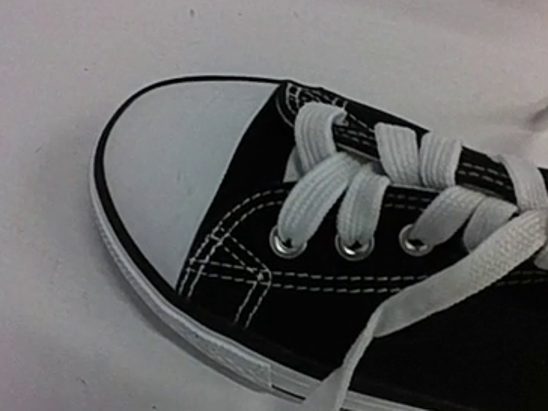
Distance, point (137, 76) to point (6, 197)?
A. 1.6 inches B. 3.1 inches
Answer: B
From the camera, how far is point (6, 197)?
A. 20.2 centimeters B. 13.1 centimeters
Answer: A
